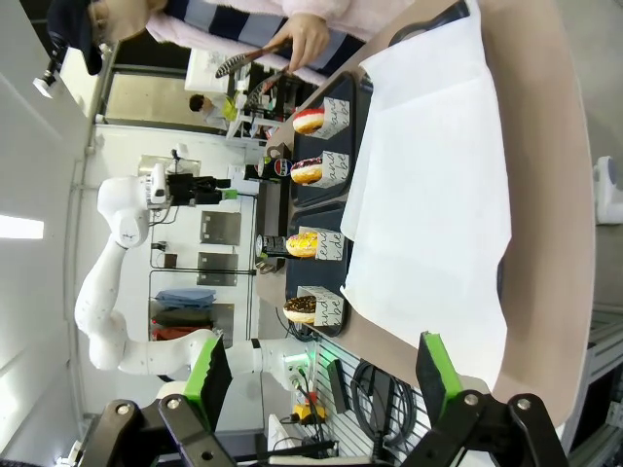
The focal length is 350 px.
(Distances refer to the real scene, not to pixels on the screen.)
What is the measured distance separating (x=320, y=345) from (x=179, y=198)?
607mm

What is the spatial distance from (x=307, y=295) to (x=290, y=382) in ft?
1.891

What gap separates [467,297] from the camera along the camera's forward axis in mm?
332

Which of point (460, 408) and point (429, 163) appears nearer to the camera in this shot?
point (460, 408)

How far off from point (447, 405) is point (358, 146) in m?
0.494

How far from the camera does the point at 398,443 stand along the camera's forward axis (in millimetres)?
662

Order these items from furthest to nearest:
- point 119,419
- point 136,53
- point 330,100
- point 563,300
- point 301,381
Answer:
point 136,53 > point 301,381 > point 330,100 > point 563,300 > point 119,419

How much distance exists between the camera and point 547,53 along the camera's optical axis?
249 millimetres

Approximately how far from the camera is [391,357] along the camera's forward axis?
0.496 m

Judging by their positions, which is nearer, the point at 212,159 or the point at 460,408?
the point at 460,408

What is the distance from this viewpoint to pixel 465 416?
80 mm

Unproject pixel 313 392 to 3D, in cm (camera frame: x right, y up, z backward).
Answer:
(2.4, -47.3, -107.0)

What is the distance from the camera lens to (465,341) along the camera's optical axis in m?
0.328

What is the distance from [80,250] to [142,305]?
1035 millimetres

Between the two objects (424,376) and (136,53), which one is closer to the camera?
(424,376)

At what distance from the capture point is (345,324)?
0.621m

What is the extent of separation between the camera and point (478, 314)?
314mm

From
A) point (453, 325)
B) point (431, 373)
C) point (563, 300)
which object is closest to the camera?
point (431, 373)

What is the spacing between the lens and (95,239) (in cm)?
347.7

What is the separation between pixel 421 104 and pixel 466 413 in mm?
396

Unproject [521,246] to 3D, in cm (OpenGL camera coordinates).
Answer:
(20.6, -0.2, -29.8)

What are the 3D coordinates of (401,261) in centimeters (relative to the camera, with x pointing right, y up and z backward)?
(11.9, -2.1, -43.3)

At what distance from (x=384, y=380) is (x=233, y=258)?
3873mm
